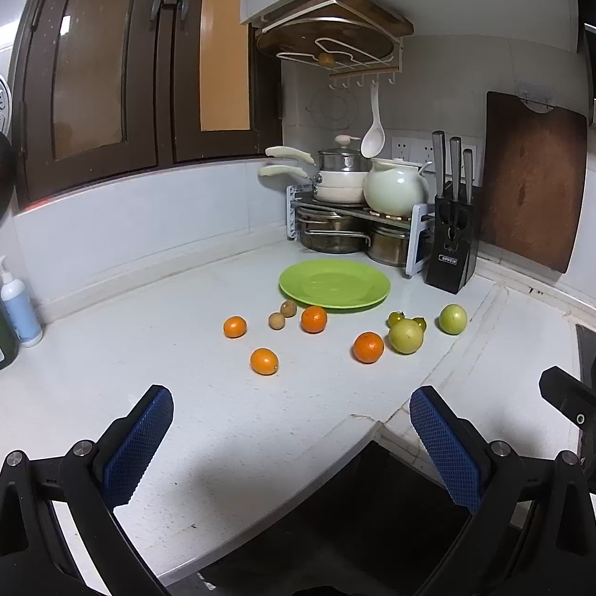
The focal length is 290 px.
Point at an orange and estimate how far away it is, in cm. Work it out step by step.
Pixel: (368, 346)
Edge pixels: (359, 360), (377, 334)
Span in the image = √((377 - 359)² + (360 - 334)²) = 32 px
True span ≈ 4.1 cm
Depth = focal length · true span / span in the image = 290 · 4.1 / 32 = 37.2 cm
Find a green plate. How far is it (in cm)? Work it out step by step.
Pixel: (327, 282)
Edge pixels: (279, 280), (390, 286)
Span in the image = √((390 - 279)² + (286 - 280)²) = 111 px
True span ≈ 21.9 cm
Depth = focal length · true span / span in the image = 290 · 21.9 / 111 = 57.2 cm
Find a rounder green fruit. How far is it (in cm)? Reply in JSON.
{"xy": [454, 318], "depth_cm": 40.9}
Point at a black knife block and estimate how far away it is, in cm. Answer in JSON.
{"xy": [451, 264], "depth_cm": 53.5}
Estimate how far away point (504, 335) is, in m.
0.413
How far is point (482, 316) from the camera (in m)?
0.470
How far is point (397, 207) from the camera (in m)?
0.573
